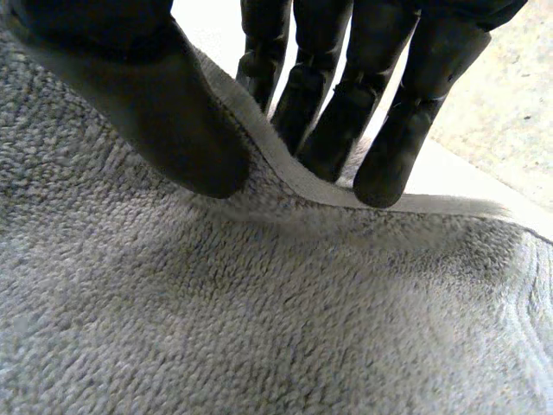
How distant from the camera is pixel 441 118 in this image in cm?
63.0

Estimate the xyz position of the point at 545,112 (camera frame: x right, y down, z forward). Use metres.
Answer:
(0.395, -0.133, 0.489)

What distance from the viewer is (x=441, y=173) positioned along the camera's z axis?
0.50 metres

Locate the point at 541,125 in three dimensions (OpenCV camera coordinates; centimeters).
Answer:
(39.2, -11.5, 49.3)

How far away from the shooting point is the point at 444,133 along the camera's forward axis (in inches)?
24.61

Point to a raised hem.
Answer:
(423, 203)

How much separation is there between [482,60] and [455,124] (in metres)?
0.11

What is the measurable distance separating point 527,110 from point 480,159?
95mm

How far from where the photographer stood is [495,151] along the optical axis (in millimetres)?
546

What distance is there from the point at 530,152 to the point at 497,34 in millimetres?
208

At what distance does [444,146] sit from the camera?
621mm

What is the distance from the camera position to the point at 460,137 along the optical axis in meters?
0.60

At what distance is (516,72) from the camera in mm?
525

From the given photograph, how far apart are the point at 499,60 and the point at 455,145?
5.75 inches

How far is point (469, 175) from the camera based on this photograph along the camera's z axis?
20.75 inches
